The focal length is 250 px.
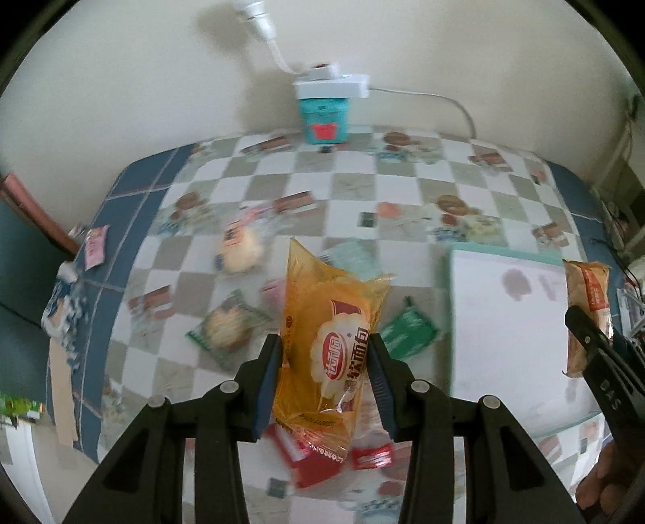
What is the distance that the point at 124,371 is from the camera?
0.834ft

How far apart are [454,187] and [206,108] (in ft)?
1.66

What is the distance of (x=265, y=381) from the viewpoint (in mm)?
82

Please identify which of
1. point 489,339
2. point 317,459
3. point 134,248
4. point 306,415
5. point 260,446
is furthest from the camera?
point 134,248

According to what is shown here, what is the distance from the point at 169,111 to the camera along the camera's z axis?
1.254ft

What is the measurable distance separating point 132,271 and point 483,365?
52.2cm

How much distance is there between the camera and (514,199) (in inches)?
12.51

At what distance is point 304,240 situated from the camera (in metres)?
0.32

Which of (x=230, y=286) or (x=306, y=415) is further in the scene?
(x=230, y=286)

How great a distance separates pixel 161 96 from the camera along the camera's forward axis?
0.34m

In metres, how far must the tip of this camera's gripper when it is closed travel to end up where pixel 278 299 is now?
0.13

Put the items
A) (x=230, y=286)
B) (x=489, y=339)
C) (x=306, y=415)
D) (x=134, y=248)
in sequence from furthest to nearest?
1. (x=134, y=248)
2. (x=230, y=286)
3. (x=489, y=339)
4. (x=306, y=415)

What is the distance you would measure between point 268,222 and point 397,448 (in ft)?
1.06

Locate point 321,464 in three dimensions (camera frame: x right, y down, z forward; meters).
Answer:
(0.000, 0.173, 0.182)

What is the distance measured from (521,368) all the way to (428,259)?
0.19 m

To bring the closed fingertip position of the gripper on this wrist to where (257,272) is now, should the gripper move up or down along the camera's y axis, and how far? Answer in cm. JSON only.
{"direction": "up", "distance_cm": 4.1}

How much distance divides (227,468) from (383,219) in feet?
1.04

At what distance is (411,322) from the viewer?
0.762 feet

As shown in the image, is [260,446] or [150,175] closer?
[260,446]

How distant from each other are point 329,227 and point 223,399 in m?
0.28

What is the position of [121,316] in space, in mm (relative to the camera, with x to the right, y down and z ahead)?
(-314, 61, 293)

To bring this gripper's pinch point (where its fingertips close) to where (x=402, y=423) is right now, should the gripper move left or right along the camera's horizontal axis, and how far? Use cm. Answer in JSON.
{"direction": "right", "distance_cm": 2.5}

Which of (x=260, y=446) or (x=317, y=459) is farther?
(x=260, y=446)

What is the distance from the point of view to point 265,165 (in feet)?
1.29

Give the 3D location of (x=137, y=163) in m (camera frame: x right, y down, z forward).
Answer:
(-0.508, -0.313, 0.488)

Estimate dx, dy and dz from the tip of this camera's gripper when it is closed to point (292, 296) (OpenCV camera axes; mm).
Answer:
(-14, -25, -9)

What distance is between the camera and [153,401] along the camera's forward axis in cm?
6.0
